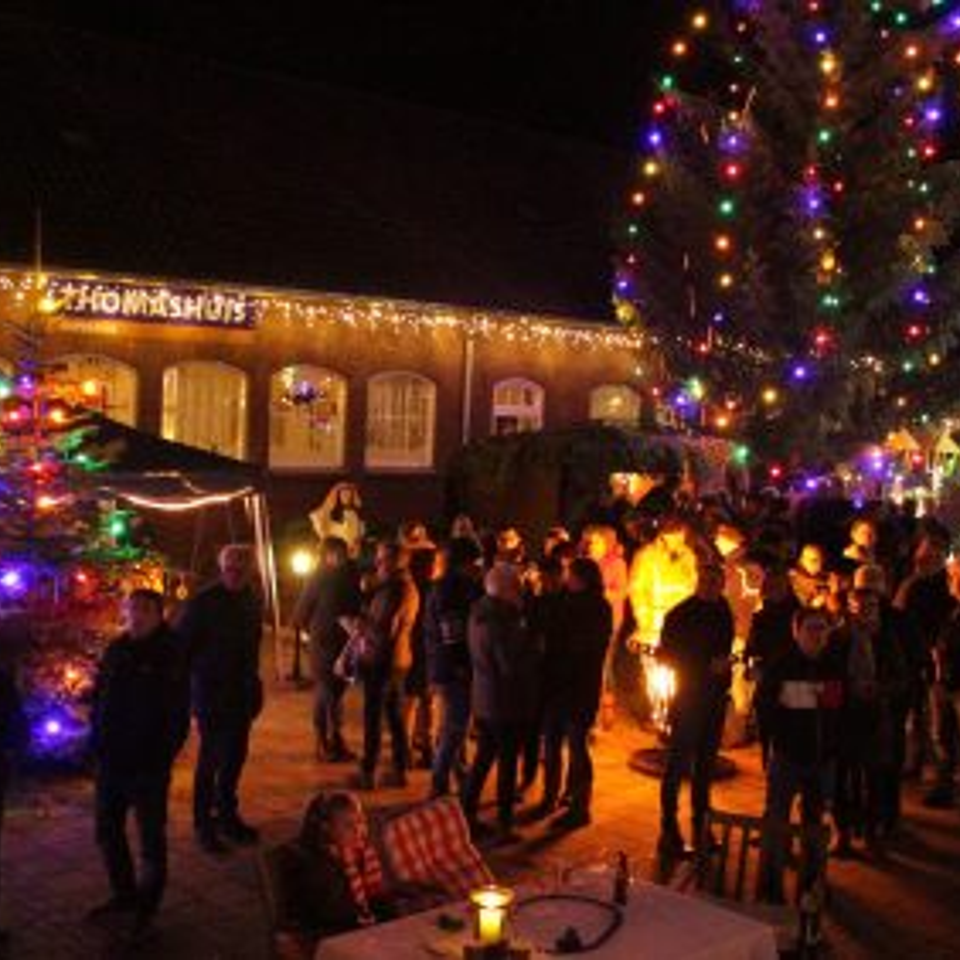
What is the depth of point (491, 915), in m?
4.90
